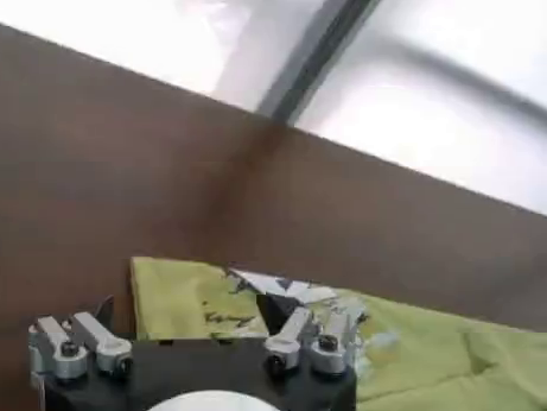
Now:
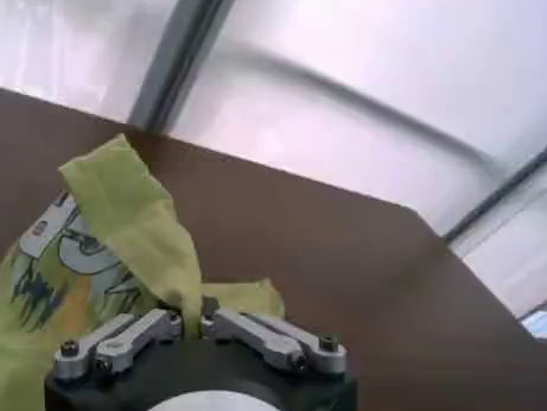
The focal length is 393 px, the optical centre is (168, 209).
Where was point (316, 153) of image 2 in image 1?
[434, 147]
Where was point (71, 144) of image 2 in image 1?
[238, 142]
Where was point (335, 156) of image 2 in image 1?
[453, 150]
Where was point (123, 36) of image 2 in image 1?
[266, 25]
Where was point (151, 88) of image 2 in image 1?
[281, 78]
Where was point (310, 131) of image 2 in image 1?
[433, 124]
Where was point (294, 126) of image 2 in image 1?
[418, 119]
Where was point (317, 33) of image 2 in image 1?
[468, 22]
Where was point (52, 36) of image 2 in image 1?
[198, 25]
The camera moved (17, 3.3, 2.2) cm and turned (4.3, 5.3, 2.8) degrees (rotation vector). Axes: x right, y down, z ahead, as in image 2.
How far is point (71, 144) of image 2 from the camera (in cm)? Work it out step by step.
Same point in image 1: (238, 142)
Lens distortion: small
Without the rotation = (238, 142) rotated by (-4.3, -5.3, -2.8) degrees = (198, 170)
Disparity in x = 198 − 71 = 127 px
Pixels from centre = 198 − 168 = 30 px
Depth = (focal length × move right − pixels from centre × move ahead) ÷ disparity = (393 × 17 − 30 × 2.2) ÷ 127 = (6681 − 66) ÷ 127 = 6615 ÷ 127 = 52.1 cm
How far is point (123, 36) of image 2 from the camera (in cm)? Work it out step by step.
Same point in image 1: (266, 25)
Lens distortion: small
Without the rotation = (266, 25) rotated by (-4.3, -5.3, -2.8) degrees = (218, 59)
Disparity in x = 218 − 123 = 95 px
Pixels from centre = 218 − 168 = 50 px
Depth = (focal length × move right − pixels from centre × move ahead) ÷ disparity = (393 × 17 − 50 × 2.2) ÷ 95 = (6681 − 110) ÷ 95 = 6571 ÷ 95 = 69.2 cm
